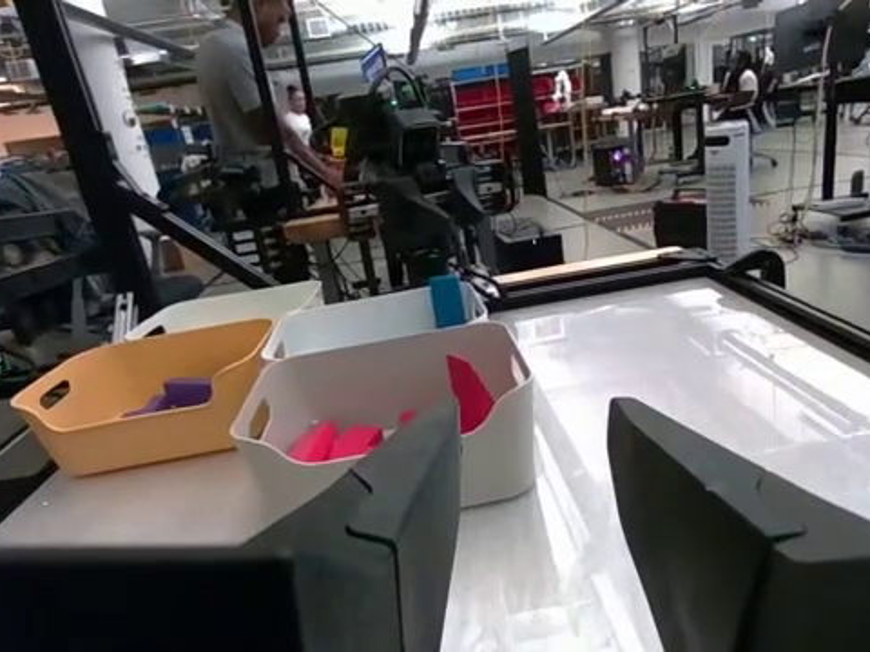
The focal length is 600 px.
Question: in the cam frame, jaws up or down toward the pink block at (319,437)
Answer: down

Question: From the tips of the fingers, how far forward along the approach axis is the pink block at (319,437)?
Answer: 30.4 centimeters

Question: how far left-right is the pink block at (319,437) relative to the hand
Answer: left by 13.0 centimeters

